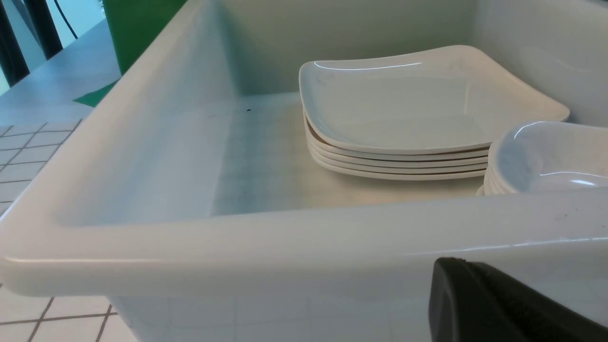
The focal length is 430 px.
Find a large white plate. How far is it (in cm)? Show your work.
Position in the image: (433, 101)
Edges: (307, 115), (535, 89)
Span in the image = √((535 - 307)² + (115 - 89)²) = 229 px
True span ≈ 23.0 cm
Depth = focal length · true span / span in the image = 430 · 23.0 / 229 = 43.2 cm
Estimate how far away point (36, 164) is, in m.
0.49
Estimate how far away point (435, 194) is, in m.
0.39
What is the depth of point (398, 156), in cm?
36.5
